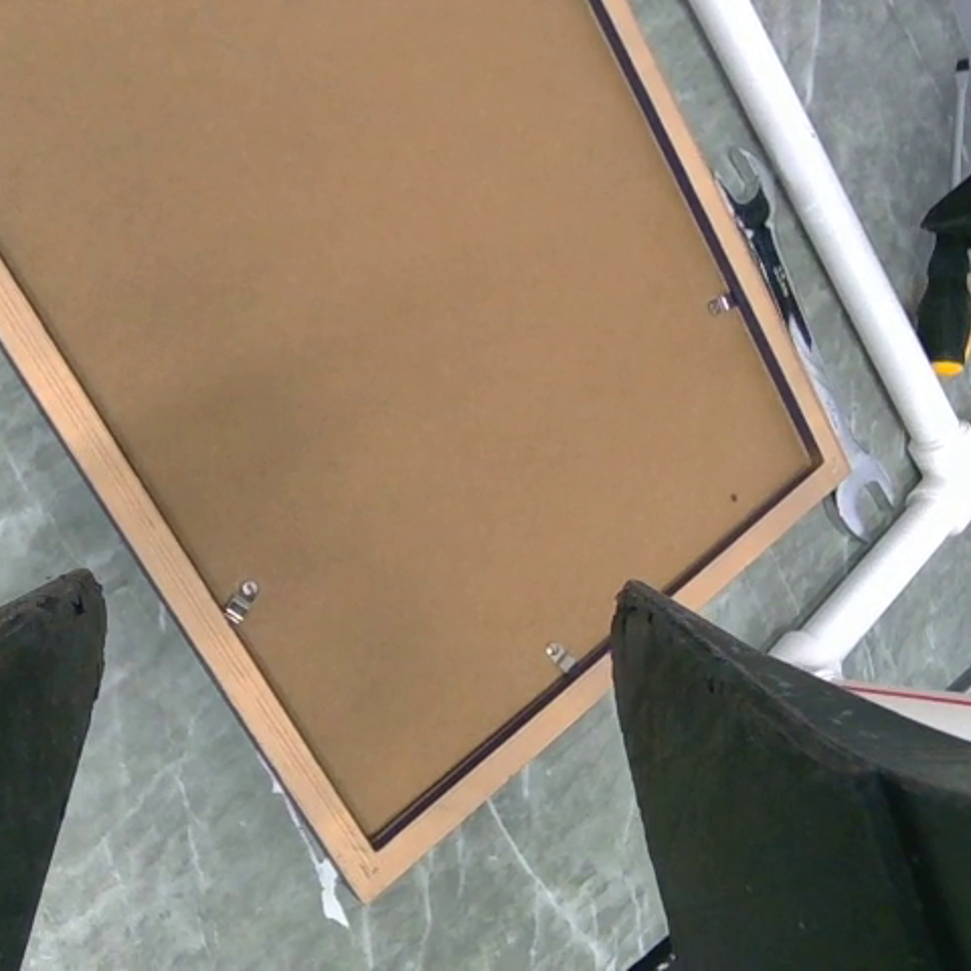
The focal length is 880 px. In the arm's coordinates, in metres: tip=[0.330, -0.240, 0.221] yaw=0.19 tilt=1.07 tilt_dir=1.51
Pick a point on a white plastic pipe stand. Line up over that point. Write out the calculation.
White plastic pipe stand: at (832, 223)
Where the gripper would land: (162, 598)
Error right in the picture: about 0.343 m
Error up in the picture: about 0.206 m
Picture right, in the arm's axes = (cos(yaw), sin(yaw)) = (cos(0.19), sin(0.19)) = (0.982, 0.189)
Picture up, in the arm's axes = (-sin(yaw), cos(yaw)) = (-0.189, 0.982)
Move = error right * picture right + error up * picture up = 0.343 * (0.982, 0.189) + 0.206 * (-0.189, 0.982) = (0.298, 0.267) m
Goal = tip + move = (0.330, -0.240) + (0.298, 0.267) = (0.628, 0.027) m
Distance to move = sqrt(0.298^2 + 0.267^2) = 0.400 m
Lined up before moving (within 0.02 m)? 0.400 >= 0.02, so no
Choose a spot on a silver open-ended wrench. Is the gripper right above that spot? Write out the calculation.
Silver open-ended wrench: at (789, 324)
Where the gripper would land: (162, 598)
Error right in the picture: about 0.323 m
Error up in the picture: about 0.151 m
Picture right, in the arm's axes = (cos(yaw), sin(yaw)) = (cos(0.19), sin(0.19)) = (0.982, 0.189)
Picture up, in the arm's axes = (-sin(yaw), cos(yaw)) = (-0.189, 0.982)
Move = error right * picture right + error up * picture up = 0.323 * (0.982, 0.189) + 0.151 * (-0.189, 0.982) = (0.289, 0.209) m
Goal = tip + move = (0.330, -0.240) + (0.289, 0.209) = (0.619, -0.031) m
Distance to move = sqrt(0.289^2 + 0.209^2) = 0.357 m
Lined up (within 0.02 m)? 0.357 >= 0.02, so no
